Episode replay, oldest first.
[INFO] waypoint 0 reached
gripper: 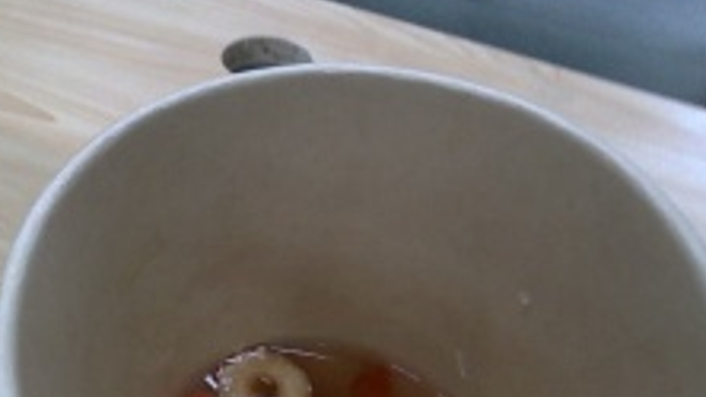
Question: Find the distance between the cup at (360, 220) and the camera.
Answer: 0.116 m

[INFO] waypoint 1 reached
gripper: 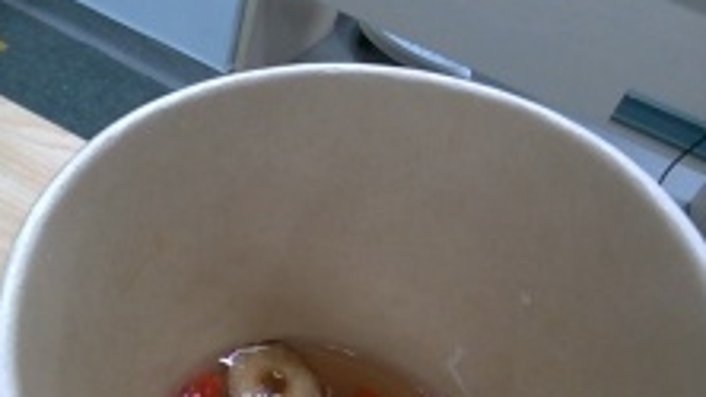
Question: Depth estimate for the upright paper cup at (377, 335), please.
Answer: 0.135 m

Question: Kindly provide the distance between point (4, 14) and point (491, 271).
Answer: 1.916 m

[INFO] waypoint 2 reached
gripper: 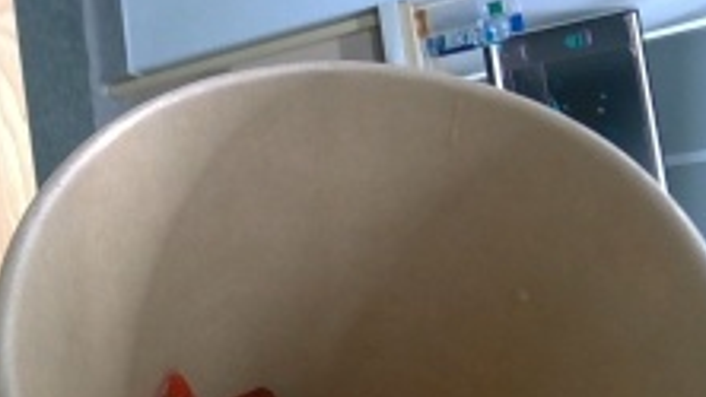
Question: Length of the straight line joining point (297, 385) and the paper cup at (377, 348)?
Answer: 0.021 m

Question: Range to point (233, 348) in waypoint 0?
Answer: 0.133 m

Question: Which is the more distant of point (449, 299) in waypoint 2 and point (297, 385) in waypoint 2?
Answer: point (297, 385) in waypoint 2

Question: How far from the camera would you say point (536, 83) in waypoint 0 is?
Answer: 0.399 m

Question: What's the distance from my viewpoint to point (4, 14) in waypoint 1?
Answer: 1.715 m

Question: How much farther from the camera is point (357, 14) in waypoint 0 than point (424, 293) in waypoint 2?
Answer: 0.310 m

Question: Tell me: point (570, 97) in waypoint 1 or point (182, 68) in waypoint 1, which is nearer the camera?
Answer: point (570, 97) in waypoint 1

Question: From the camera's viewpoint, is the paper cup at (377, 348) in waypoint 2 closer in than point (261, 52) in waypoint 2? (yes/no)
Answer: yes

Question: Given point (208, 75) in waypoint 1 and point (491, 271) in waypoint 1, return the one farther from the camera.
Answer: point (208, 75) in waypoint 1

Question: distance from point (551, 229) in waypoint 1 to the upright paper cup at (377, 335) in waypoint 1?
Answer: 0.050 m

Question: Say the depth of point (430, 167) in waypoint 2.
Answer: 0.107 m

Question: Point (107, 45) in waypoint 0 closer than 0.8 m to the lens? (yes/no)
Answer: yes

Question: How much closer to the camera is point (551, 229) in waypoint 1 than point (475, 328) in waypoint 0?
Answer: 0.022 m

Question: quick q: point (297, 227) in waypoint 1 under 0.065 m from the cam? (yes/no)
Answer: no

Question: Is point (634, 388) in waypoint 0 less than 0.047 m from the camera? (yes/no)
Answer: no

